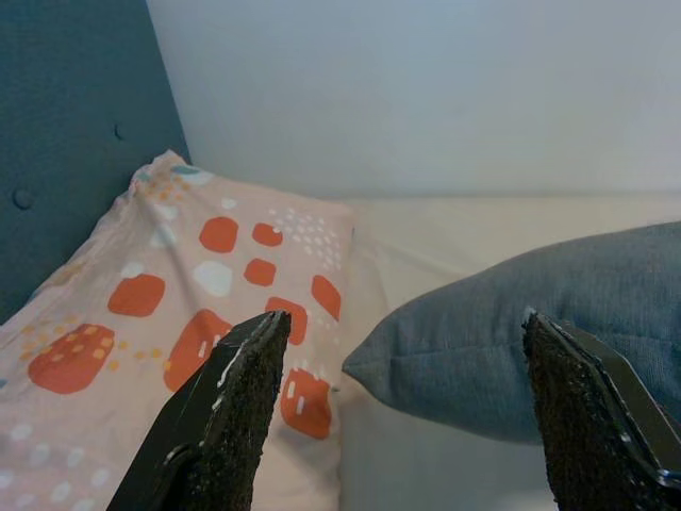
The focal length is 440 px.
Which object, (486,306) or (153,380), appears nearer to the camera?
(486,306)

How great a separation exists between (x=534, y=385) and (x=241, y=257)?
46.6 centimetres

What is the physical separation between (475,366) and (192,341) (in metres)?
0.292

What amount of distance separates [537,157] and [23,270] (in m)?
0.853

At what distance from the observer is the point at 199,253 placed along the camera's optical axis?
0.516 m

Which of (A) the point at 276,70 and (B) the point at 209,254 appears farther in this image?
(A) the point at 276,70

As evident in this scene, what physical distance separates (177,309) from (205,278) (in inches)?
2.04

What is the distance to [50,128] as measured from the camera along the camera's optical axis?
0.493 metres

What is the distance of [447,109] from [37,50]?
0.628 metres

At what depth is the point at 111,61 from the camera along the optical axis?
2.012ft

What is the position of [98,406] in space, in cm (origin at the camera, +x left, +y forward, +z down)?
(20.6, 36.5, 12.5)

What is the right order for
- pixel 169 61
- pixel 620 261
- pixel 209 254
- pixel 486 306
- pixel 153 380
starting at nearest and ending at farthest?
pixel 620 261, pixel 486 306, pixel 153 380, pixel 209 254, pixel 169 61

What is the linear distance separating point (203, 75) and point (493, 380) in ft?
2.538

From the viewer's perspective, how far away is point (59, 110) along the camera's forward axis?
507 mm

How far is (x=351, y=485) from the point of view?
45.9cm

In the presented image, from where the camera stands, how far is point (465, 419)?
24.7 centimetres

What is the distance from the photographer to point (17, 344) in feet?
1.269

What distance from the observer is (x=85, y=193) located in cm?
54.8

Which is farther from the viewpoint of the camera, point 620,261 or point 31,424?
point 31,424

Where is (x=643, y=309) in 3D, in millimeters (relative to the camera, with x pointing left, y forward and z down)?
(-135, 197, 24)

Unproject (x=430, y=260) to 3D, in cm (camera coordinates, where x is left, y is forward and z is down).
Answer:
(-14.7, 74.5, 0.7)

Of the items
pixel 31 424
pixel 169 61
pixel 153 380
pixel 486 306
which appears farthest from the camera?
pixel 169 61

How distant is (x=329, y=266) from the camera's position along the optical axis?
60.7cm
